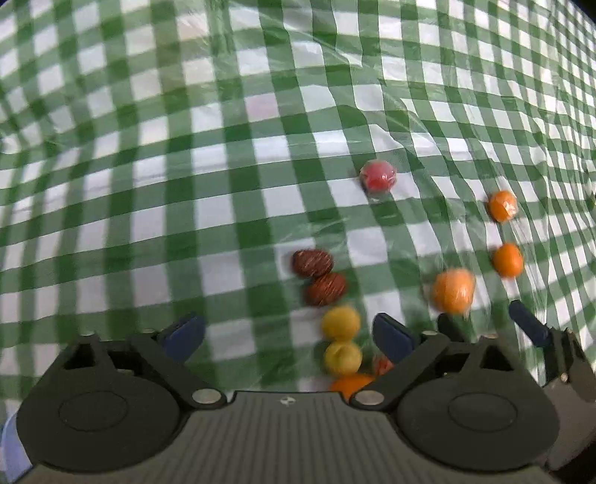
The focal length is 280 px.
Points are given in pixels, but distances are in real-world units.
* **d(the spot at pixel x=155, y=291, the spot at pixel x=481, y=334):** 29.1 centimeters
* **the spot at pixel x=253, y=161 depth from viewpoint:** 25.4 centimeters
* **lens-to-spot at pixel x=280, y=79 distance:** 26.3 centimeters
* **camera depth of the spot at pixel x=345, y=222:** 23.7 centimeters
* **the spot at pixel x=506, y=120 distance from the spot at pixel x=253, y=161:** 38.3 centimeters
